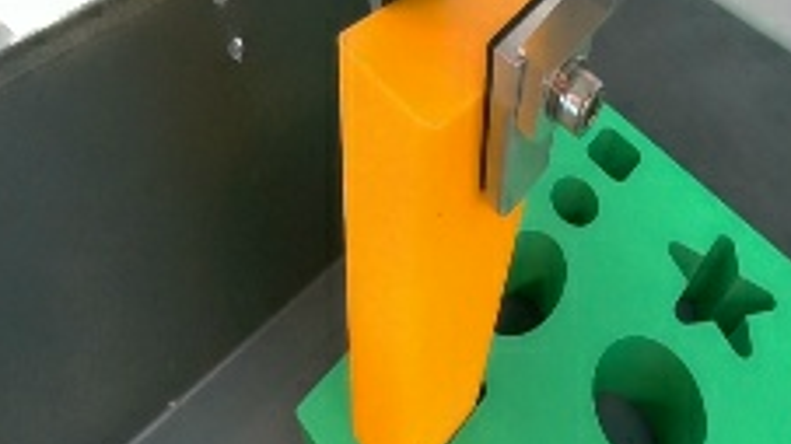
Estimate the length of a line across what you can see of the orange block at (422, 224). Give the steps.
Actual size: about 5.0 cm
Edge pixels: (346, 221), (514, 228)
Size in pixels = sqrt((514 - 346)^2 + (228 - 221)^2) = 168 px
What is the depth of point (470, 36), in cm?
12.5
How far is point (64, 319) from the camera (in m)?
0.23
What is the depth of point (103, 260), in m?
0.24
